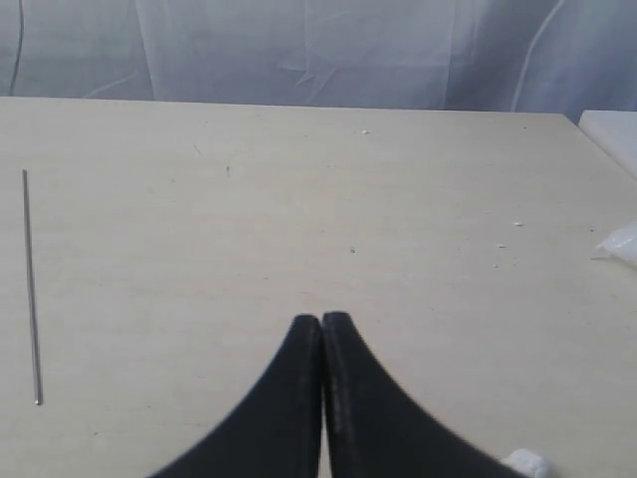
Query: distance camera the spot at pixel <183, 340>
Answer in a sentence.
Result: The camera is 333 millimetres from the spot at pixel <183, 340>.
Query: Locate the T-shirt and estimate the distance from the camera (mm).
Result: The camera can't see the T-shirt from here.
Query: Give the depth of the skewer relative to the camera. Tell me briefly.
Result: Estimated at 364 millimetres.
